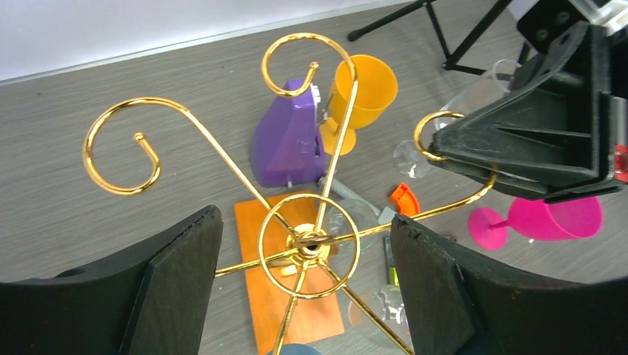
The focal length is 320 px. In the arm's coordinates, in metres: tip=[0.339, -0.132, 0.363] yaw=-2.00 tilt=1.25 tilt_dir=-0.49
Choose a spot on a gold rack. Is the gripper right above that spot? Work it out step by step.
Gold rack: pixel (306, 253)
Where the gripper would land: (296, 234)
Offset right in the image: about 0.005 m
Offset up in the image: about -0.010 m
Image right, in the arm's axes = (cos(yaw), sin(yaw)) = (cos(-2.00), sin(-2.00)) = (-0.416, -0.909)
Image up, in the arm's axes = (-sin(yaw), cos(yaw)) = (0.909, -0.416)
Move = offset right * image right + offset up * image up = 0.005 * (-0.416, -0.909) + (-0.010) * (0.909, -0.416) = (-0.011, 0.000) m
Target = tip + move = (0.339, -0.132) + (-0.011, 0.000) = (0.328, -0.132) m
Length of the move = sqrt((-0.011)^2 + 0.000^2) = 0.011 m
Lined up (within 0.02 m)? 0.011 < 0.02, so yes
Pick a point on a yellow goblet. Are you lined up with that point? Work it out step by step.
Yellow goblet: pixel (378, 88)
Where the gripper would land: (296, 234)
Offset right in the image: about 0.130 m
Offset up in the image: about 0.241 m
Image right, in the arm's axes = (cos(yaw), sin(yaw)) = (cos(-2.00), sin(-2.00)) = (-0.416, -0.909)
Image up, in the arm's axes = (-sin(yaw), cos(yaw)) = (0.909, -0.416)
Move = offset right * image right + offset up * image up = 0.130 * (-0.416, -0.909) + 0.241 * (0.909, -0.416) = (0.165, -0.218) m
Target = tip + move = (0.339, -0.132) + (0.165, -0.218) = (0.504, -0.350) m
Length of the move = sqrt(0.165^2 + (-0.218)^2) = 0.273 m
Lined up (within 0.02 m)? 0.273 >= 0.02, so no
